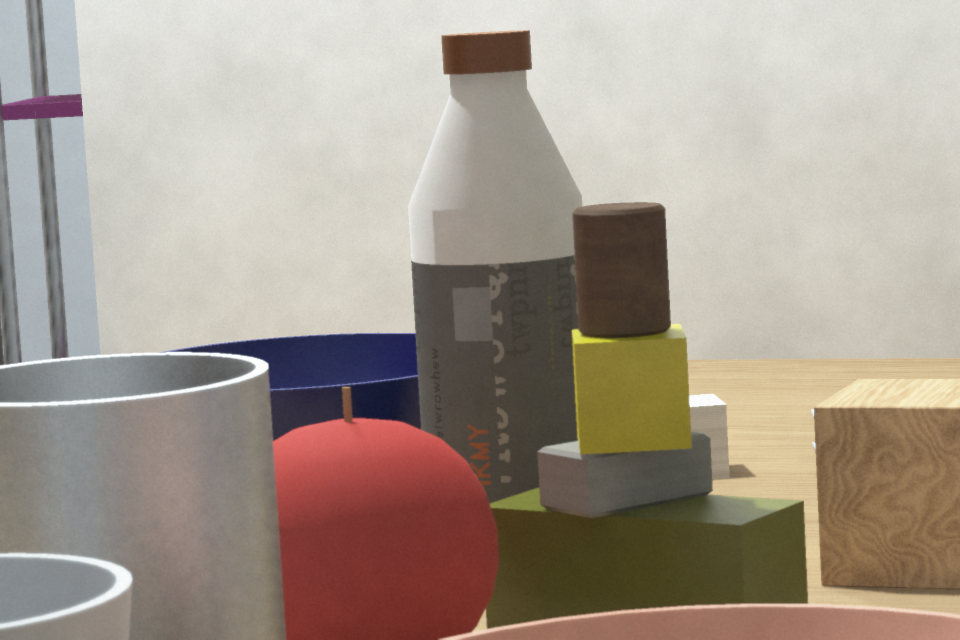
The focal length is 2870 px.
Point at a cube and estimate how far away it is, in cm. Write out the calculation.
Location: (632, 392)
Edges: (629, 338), (635, 451)
Size in the image = √((635 - 629)² + (451 - 338)²) = 113 px
Real size ≈ 3.5 cm
Distance = focal length · real size / size in the image = 2870 · 3.5 / 113 = 88.9 cm
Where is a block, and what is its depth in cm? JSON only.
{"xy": [646, 557], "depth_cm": 87.2}
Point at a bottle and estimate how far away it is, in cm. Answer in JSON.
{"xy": [494, 269], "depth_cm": 94.6}
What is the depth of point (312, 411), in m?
1.016
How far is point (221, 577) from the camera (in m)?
0.704
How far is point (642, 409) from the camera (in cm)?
87.1
